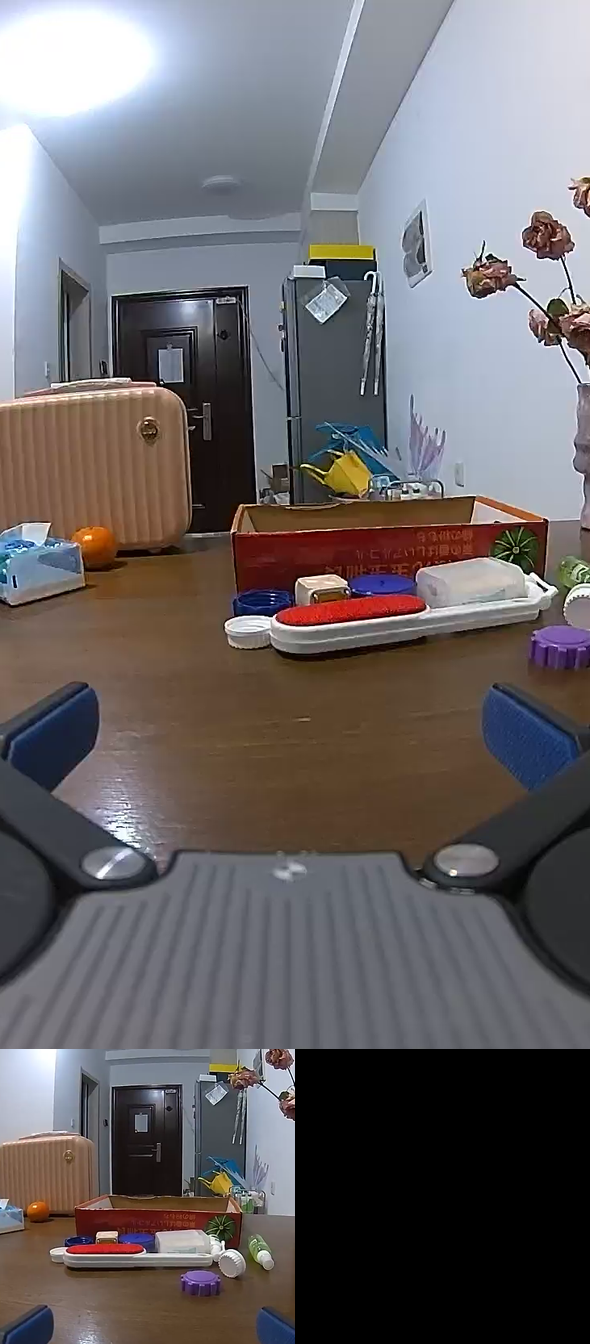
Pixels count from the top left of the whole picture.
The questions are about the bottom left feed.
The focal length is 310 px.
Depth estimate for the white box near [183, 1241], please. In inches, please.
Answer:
about 20.3 inches
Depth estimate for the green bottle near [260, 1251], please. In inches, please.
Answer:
about 19.3 inches
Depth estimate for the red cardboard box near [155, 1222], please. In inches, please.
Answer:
about 23.7 inches
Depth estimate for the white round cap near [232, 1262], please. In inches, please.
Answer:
about 17.1 inches
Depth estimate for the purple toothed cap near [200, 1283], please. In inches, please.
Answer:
about 15.4 inches
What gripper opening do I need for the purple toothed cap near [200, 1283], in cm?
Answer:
about 5.2 centimetres
